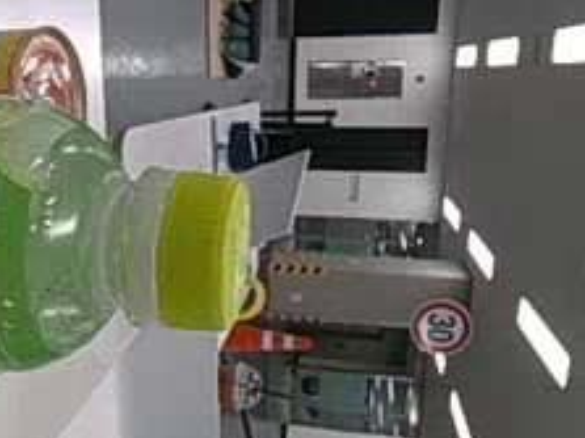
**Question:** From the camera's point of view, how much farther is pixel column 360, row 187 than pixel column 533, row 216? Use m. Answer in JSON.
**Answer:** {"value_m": 5.6}

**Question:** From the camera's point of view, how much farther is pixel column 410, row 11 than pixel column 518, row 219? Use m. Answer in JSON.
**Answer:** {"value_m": 4.2}

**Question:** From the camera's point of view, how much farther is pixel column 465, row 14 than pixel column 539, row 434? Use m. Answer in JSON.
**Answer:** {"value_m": 4.8}

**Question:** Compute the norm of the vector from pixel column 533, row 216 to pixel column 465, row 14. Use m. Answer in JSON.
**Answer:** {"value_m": 5.4}

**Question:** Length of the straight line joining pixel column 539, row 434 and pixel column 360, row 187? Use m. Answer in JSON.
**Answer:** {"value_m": 6.7}

